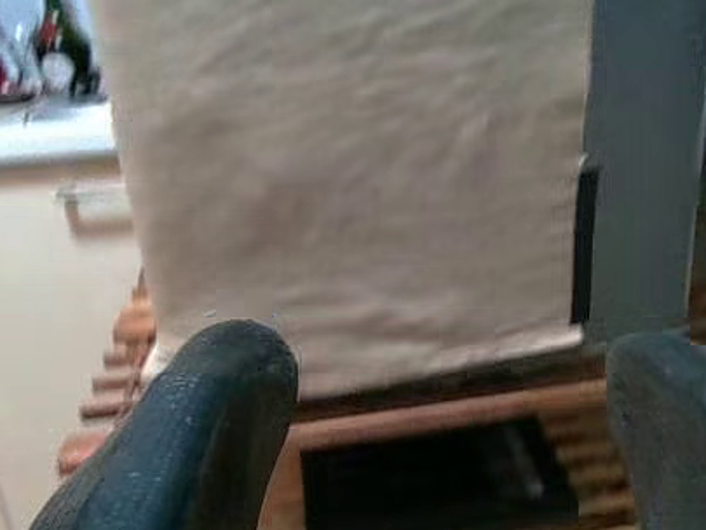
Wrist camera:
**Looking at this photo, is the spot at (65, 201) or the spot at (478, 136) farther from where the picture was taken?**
spot at (65, 201)

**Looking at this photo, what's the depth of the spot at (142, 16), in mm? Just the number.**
440

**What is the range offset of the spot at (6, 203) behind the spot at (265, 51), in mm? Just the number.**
503

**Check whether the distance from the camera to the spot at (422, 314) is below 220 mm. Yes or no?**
No

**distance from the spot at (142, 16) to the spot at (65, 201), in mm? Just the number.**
582

